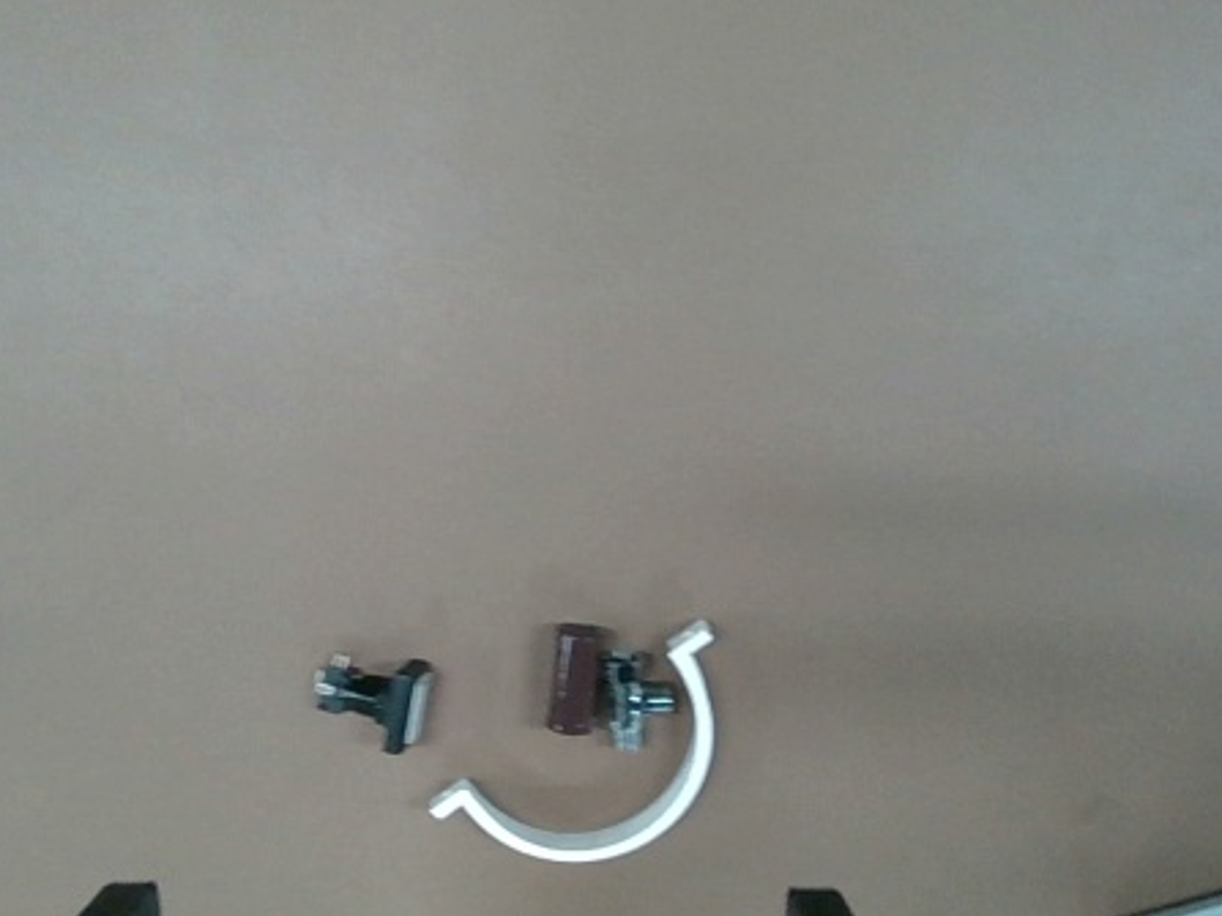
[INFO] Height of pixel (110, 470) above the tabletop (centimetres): 0.0
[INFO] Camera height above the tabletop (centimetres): 61.3
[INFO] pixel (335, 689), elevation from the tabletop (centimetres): 1.7
